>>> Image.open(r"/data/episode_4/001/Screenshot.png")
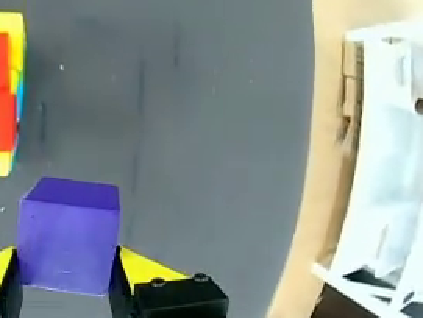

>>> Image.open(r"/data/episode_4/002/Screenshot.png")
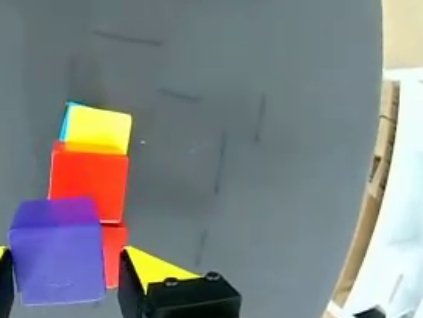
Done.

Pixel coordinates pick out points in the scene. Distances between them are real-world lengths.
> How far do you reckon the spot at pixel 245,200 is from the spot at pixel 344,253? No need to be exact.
approx. 0.18 m
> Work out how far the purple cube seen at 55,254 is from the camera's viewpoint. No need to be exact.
approx. 0.09 m
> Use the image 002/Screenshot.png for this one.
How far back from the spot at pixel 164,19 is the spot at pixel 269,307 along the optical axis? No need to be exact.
approx. 0.10 m
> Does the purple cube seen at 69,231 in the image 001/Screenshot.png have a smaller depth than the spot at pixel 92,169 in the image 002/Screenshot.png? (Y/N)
Y
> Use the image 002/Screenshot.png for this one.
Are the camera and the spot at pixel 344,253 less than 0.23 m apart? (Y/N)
N
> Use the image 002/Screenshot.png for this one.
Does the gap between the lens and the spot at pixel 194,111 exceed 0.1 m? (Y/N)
Y
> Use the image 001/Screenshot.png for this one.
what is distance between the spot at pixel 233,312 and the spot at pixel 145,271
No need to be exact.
approx. 0.34 m
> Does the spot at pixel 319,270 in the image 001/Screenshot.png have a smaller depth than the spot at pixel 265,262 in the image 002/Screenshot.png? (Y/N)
N
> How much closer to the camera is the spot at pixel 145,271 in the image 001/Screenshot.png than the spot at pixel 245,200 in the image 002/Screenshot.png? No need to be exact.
0.21 m
